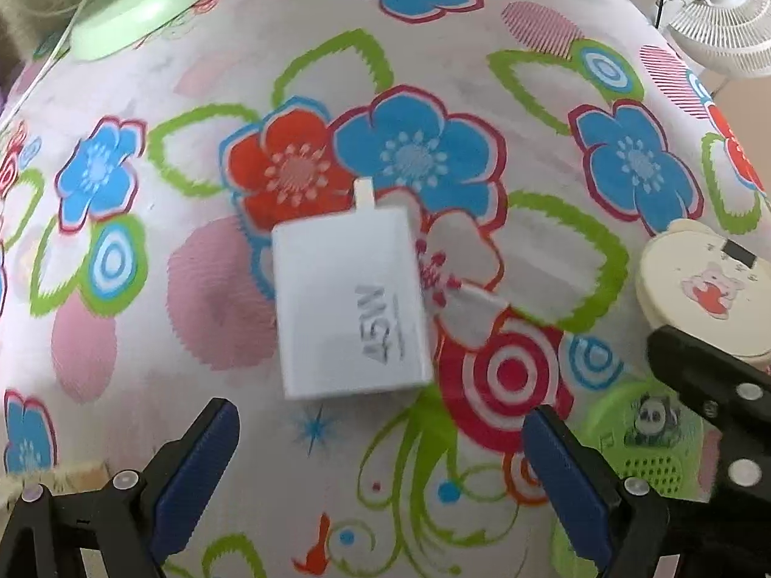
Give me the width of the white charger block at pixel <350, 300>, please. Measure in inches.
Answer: About 1.8 inches, judging by the image.
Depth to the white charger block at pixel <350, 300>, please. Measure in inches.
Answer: I'd say 4.4 inches.
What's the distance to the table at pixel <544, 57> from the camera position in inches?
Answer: Looks like 6.1 inches.
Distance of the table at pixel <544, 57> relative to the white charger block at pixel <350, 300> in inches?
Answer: Looks like 6.6 inches.
